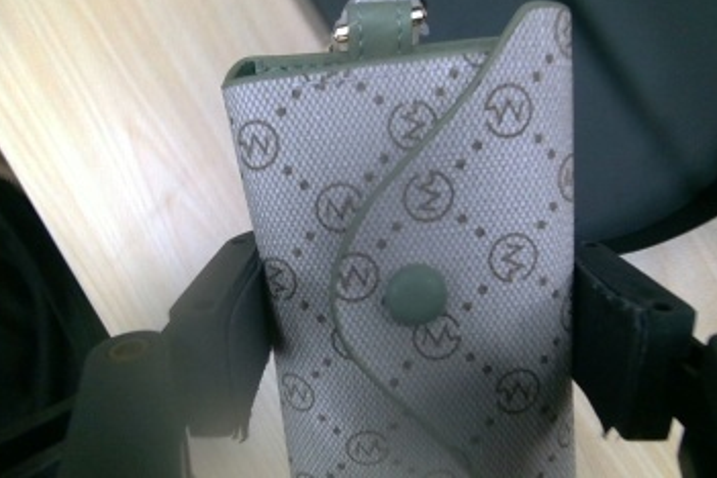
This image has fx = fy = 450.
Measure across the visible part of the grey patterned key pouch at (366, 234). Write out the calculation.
True span ≈ 5.5 cm
Endpoints: (256, 234), (572, 234)
Span in pixels = 572 - 256 = 316 px
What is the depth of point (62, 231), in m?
0.233
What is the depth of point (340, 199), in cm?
7.2
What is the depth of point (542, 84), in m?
0.067
